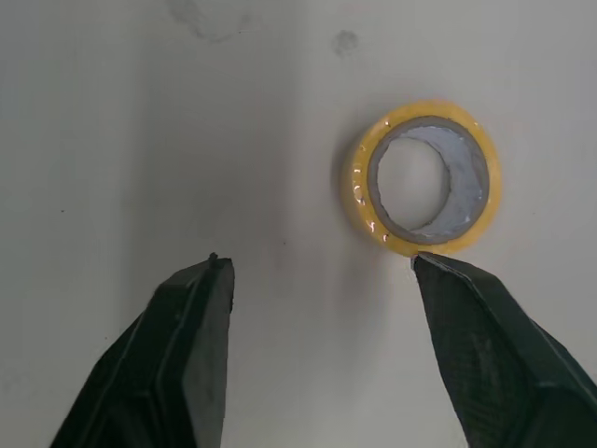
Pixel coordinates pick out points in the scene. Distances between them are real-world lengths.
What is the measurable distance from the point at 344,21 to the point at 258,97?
3.6cm

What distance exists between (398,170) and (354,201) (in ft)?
0.081

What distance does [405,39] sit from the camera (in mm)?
113

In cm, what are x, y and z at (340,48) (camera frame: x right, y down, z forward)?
(1.3, -5.5, 11.2)

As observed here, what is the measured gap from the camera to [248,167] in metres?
0.111

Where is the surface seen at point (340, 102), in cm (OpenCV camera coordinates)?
(1.3, -3.8, 11.3)

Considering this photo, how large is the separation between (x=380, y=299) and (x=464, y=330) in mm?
45

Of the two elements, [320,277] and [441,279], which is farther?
[320,277]

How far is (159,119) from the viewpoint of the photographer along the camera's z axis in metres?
0.107

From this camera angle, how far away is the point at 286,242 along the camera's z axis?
4.46 inches

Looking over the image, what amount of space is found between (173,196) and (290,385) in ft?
0.221

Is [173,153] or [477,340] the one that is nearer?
[477,340]

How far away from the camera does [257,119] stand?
0.110 meters

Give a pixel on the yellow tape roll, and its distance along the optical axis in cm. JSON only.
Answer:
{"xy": [354, 186], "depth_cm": 9.9}

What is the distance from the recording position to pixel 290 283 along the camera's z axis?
0.373 ft

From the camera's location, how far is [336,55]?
0.366 feet

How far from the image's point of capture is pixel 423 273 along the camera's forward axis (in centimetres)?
10.2

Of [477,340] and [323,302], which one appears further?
[323,302]
